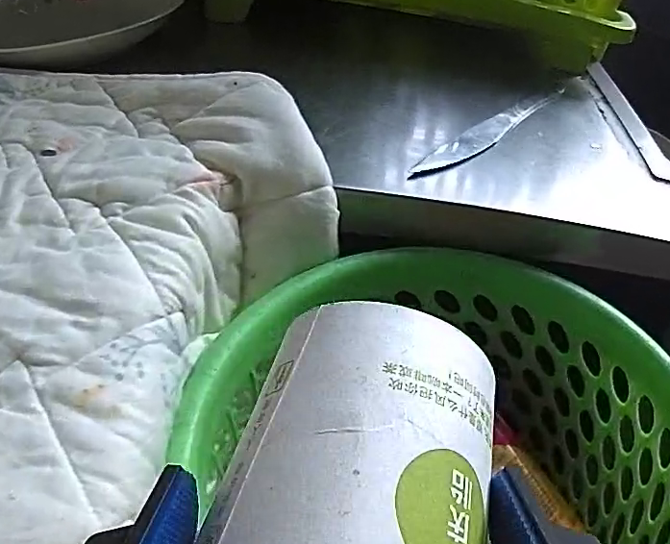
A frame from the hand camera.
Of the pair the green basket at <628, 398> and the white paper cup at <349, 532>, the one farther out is the green basket.
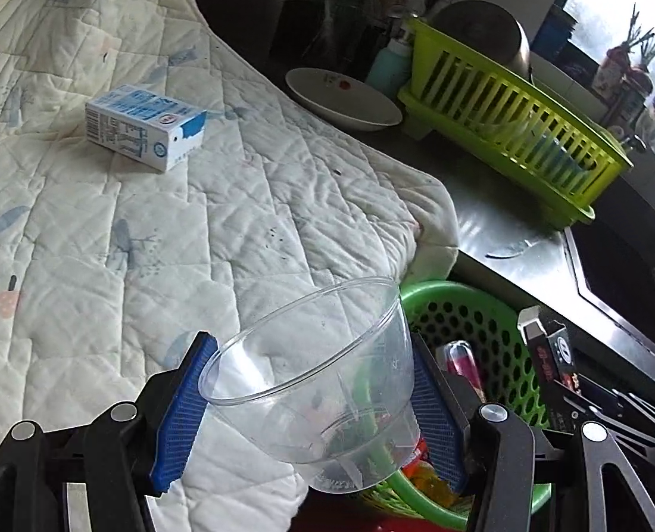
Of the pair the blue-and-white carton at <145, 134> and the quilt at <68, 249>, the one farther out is the blue-and-white carton.
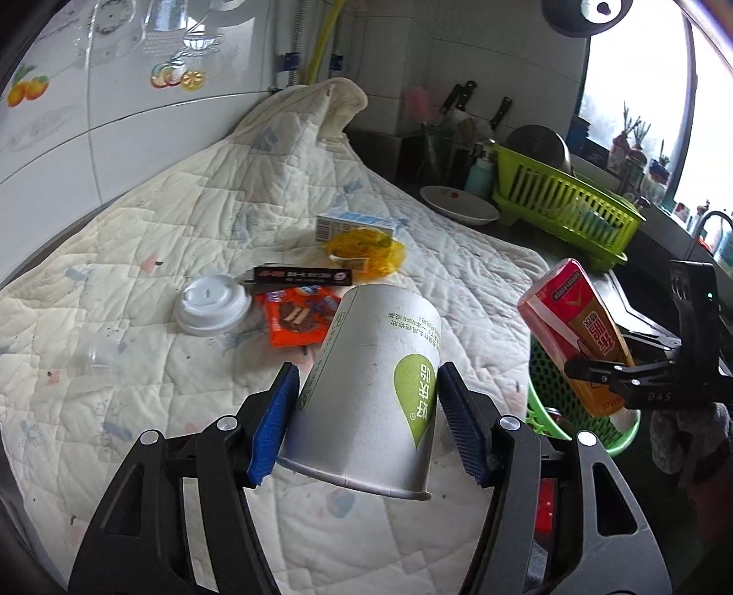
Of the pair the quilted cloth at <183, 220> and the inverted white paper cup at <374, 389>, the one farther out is the quilted cloth.
